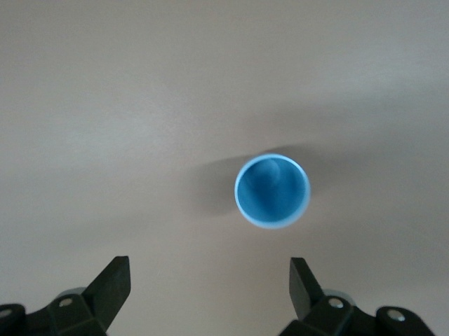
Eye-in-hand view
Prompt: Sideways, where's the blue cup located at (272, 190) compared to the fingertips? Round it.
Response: right by 7 centimeters

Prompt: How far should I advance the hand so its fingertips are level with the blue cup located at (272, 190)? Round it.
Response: 22 centimeters

